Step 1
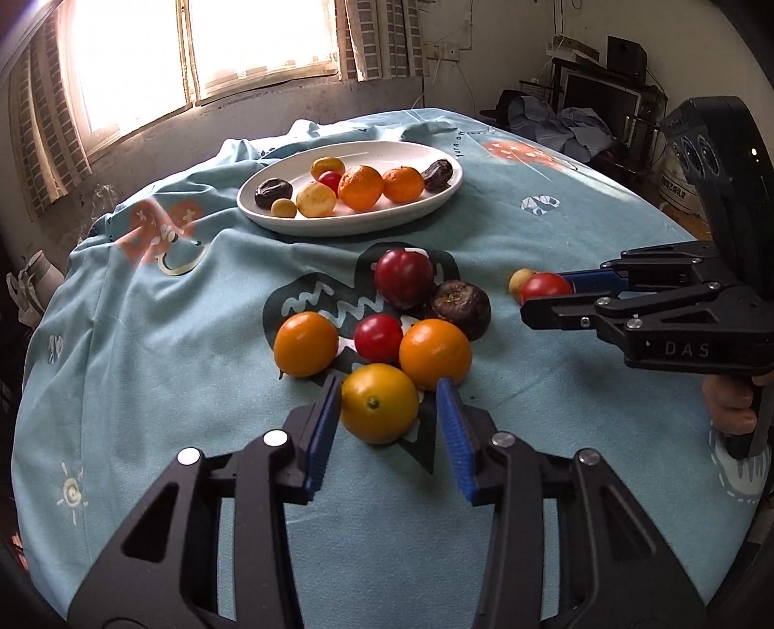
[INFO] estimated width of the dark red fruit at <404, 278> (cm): 3.9
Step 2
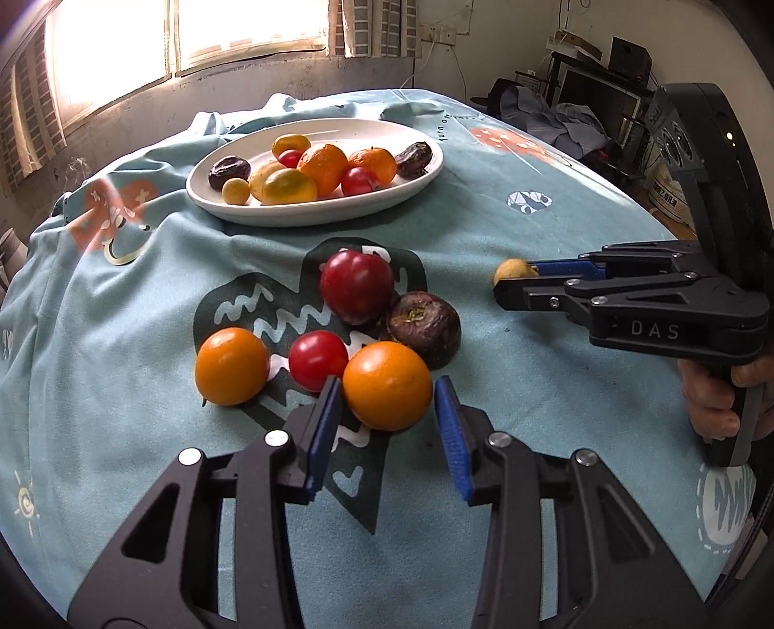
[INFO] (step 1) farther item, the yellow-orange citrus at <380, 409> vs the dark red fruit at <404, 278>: dark red fruit
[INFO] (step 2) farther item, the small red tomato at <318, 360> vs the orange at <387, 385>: small red tomato
